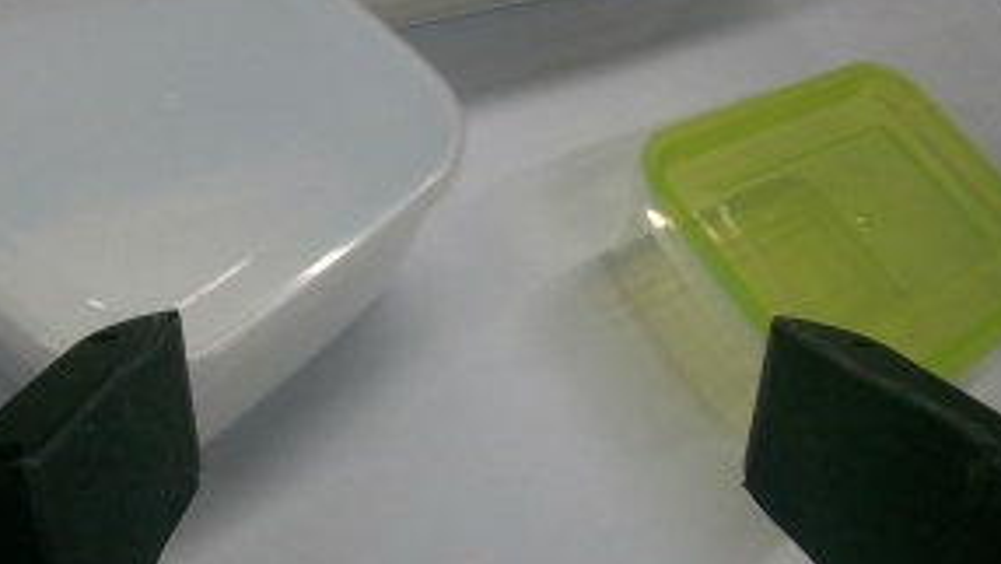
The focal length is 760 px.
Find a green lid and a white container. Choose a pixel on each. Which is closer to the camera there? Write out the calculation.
Green lid: at (859, 229), depth: about 25.5 cm
White container: at (141, 134), depth: about 16.6 cm
Depths: 16.6 < 25.5
Closer: white container
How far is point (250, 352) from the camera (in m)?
0.156
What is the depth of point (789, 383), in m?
0.097
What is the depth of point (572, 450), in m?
0.236
